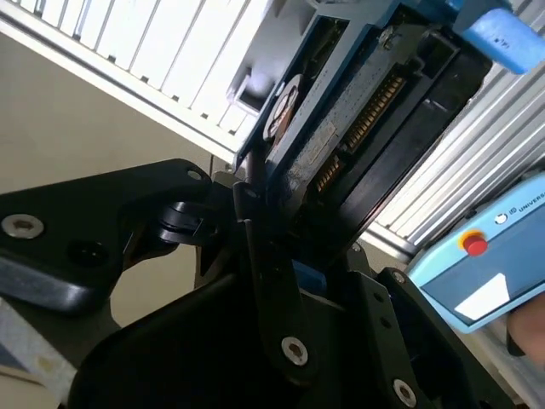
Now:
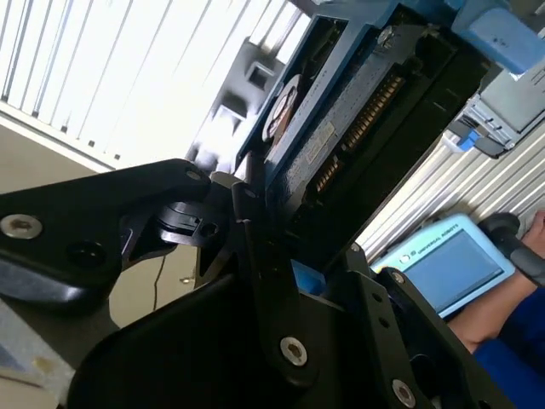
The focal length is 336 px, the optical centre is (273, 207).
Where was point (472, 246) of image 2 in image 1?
out of view
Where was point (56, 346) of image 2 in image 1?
on the gripper
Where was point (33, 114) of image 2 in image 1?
[35, 13]
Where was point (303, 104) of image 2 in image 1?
moved
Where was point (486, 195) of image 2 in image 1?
out of view
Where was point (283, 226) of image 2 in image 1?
on the gripper
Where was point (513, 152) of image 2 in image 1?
out of view
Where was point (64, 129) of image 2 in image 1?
[77, 36]
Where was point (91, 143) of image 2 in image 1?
[112, 58]
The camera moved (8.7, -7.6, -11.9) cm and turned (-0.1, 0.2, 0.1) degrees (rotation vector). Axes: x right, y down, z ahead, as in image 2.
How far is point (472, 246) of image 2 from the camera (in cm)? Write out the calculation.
Match in image 1: out of view, so can't triangulate
Estimated depth ≈ 59.0 cm
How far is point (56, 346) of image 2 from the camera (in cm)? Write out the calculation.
Match in image 1: it moves with the camera, so can't triangulate
Estimated depth ≈ 5.5 cm
